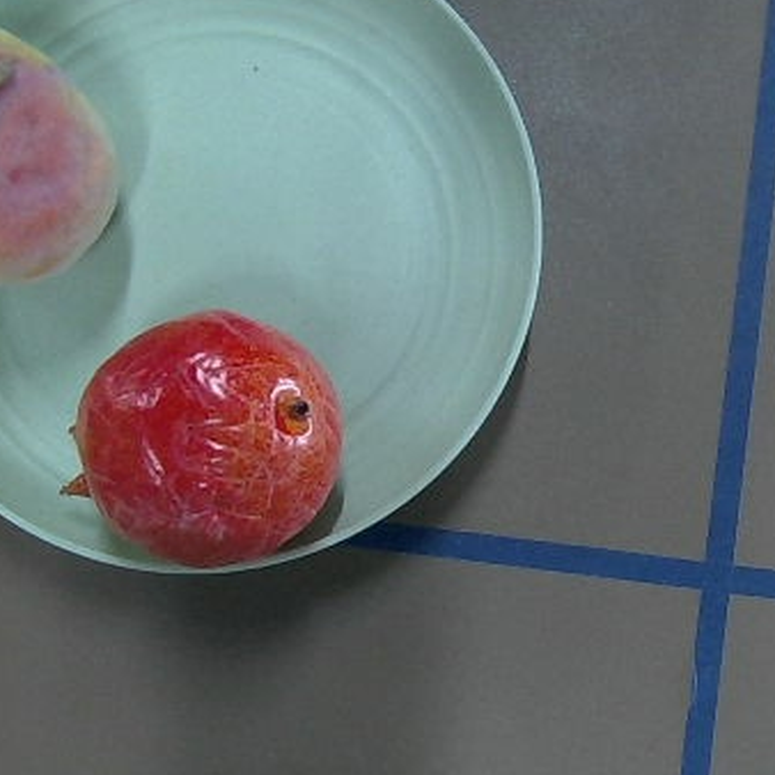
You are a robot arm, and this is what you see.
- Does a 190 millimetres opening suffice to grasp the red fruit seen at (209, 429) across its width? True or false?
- True.
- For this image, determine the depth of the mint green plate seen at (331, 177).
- Approximately 387 millimetres.
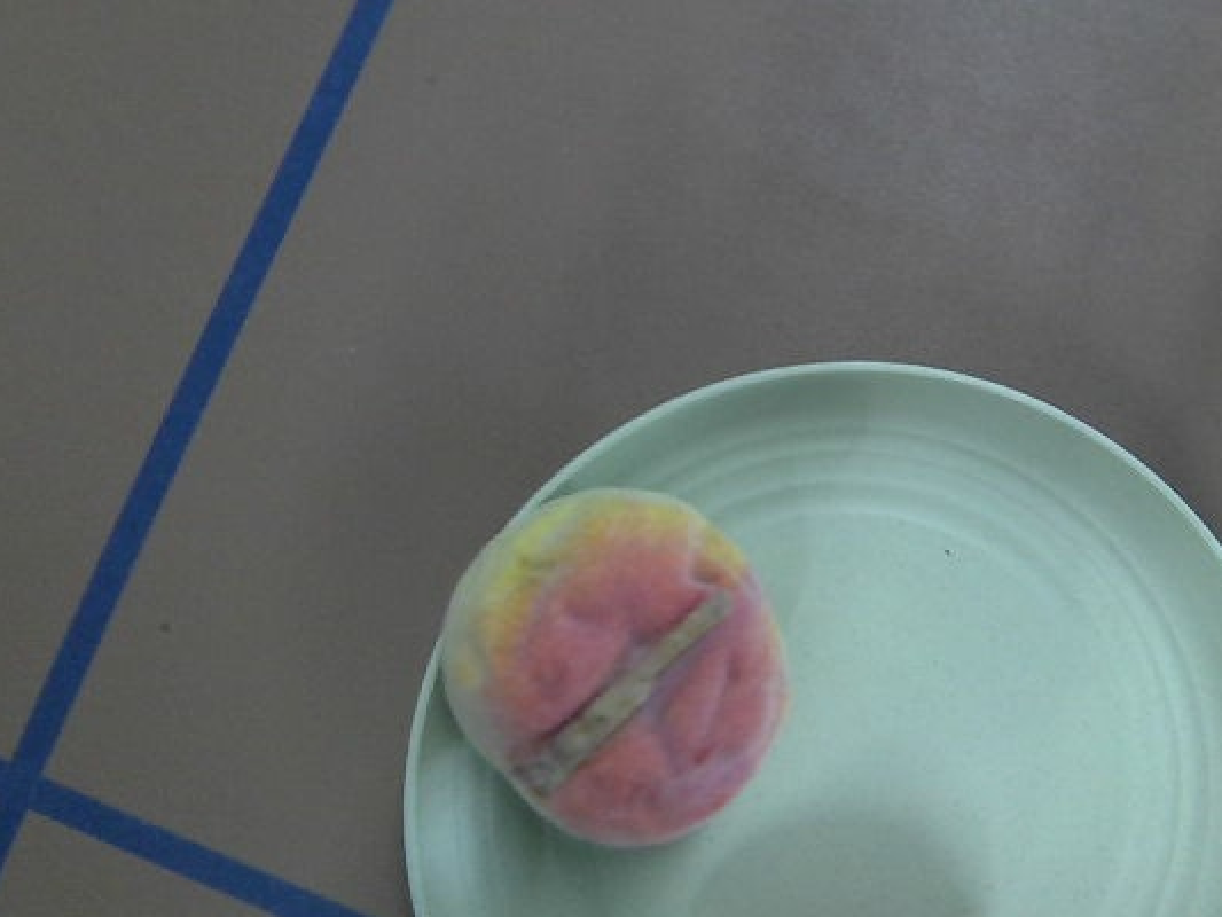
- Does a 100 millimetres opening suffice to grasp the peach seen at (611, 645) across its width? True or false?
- True.
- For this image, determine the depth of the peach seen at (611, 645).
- Approximately 229 millimetres.
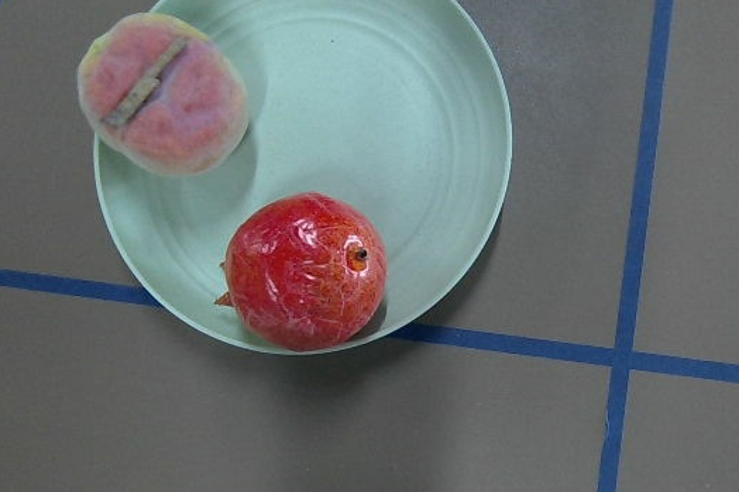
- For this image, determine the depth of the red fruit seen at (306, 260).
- Approximately 305 millimetres.
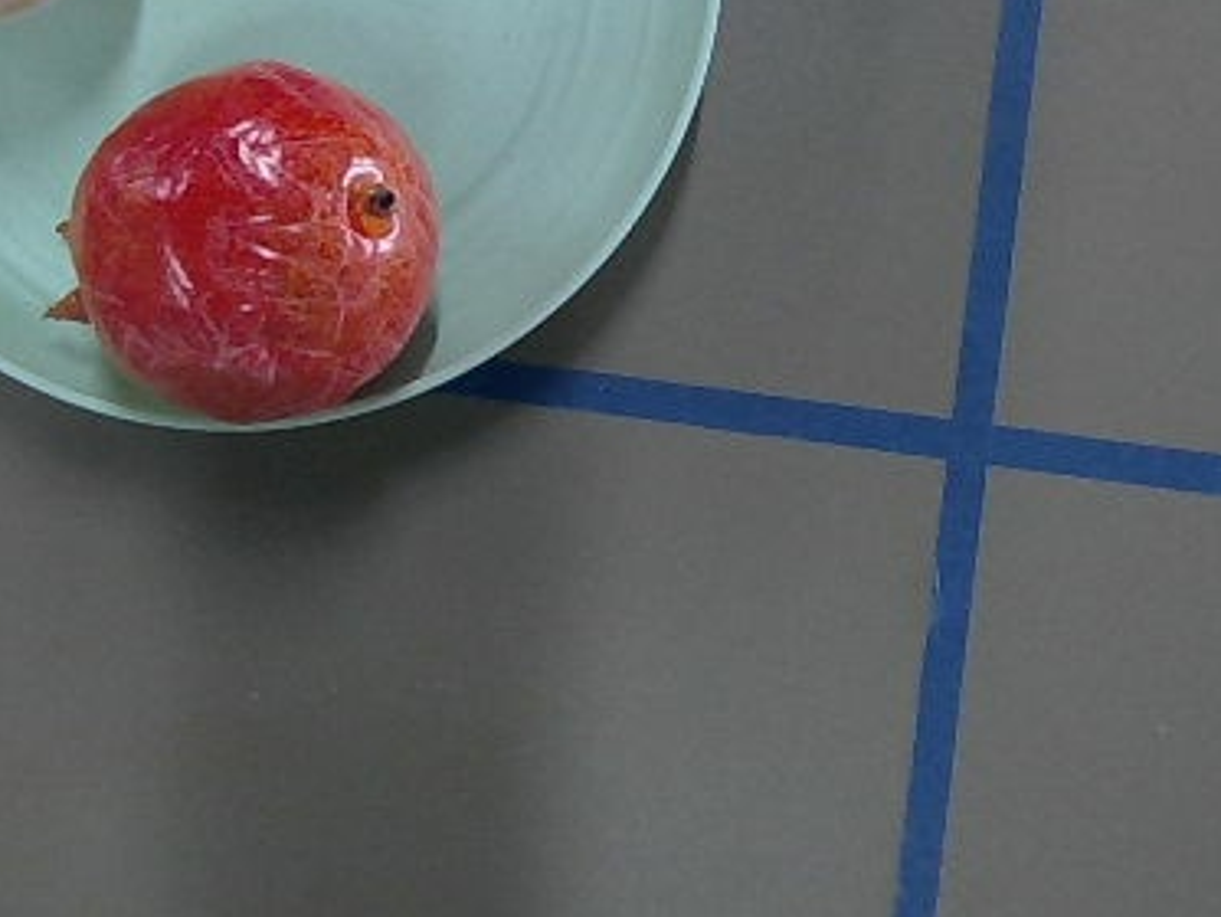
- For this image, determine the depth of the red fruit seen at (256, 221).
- Approximately 312 millimetres.
